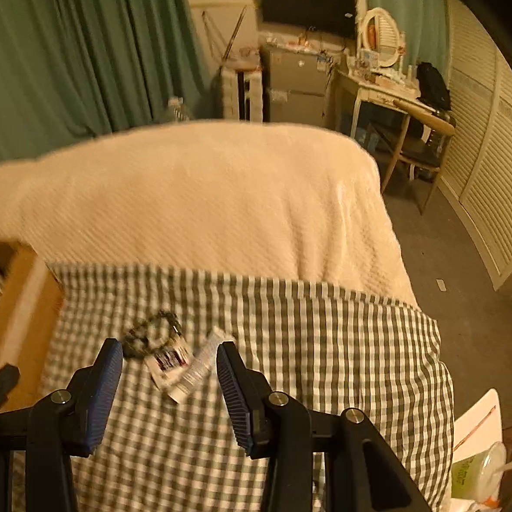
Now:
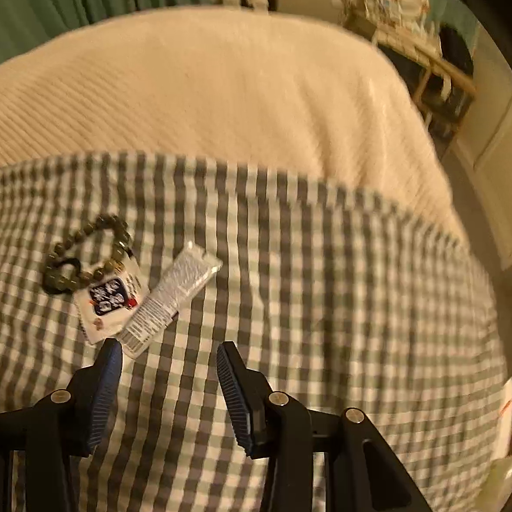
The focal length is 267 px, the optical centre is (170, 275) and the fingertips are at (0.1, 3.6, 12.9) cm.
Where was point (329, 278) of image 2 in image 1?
[298, 342]
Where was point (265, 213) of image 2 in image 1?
[259, 306]
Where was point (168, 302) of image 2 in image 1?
[205, 362]
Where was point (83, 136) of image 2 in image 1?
[138, 249]
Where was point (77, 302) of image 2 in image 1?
[147, 363]
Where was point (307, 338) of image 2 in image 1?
[287, 378]
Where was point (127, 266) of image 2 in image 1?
[178, 342]
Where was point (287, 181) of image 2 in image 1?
[273, 285]
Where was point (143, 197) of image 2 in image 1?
[186, 299]
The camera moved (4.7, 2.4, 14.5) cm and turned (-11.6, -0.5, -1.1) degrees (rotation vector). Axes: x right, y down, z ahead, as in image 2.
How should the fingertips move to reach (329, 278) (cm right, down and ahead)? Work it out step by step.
In image 1: (298, 342)
Lens distortion: noticeable, but triangulation still works here
Corrected for the turn = (298, 342) rotated by (11.6, 0.5, 1.1) degrees = (296, 289)
Disparity in x = 296 − 329 = -33 px
Pixels from centre = 296 − 170 = 126 px
Depth = (focal length × move right − pixels from centre × move ahead) / disparity = (267 × 4.7 − 126 × 14.5) / (-33) = (1254.9 − 1827) / (-33) = -572.1 / (-33) = 17.3 cm
Right of the camera ≈ 11.8 cm
Down from the camera ≈ 0.2 cm
Offset = (right, down, depth) − fingertips = (11.8, 0.2, 17.3) − (0.1, 3.6, 12.9) = (11.7, -3.4, 4.4) cm
If I closed now, would that point be between the fingertips? no
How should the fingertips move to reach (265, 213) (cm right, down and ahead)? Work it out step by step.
In image 1: (259, 306)
Lens distortion: too large to triangulate
Depth ≈ 20.9 cm
Right of the camera ≈ 7.9 cm
Down from the camera ≈ -5.2 cm
Offset = (right, down, depth) − fingertips = (7.9, -5.2, 20.9) − (0.1, 3.6, 12.9) = (7.8, -8.8, 8.0) cm
If I closed now, would that point be between the fingertips? no
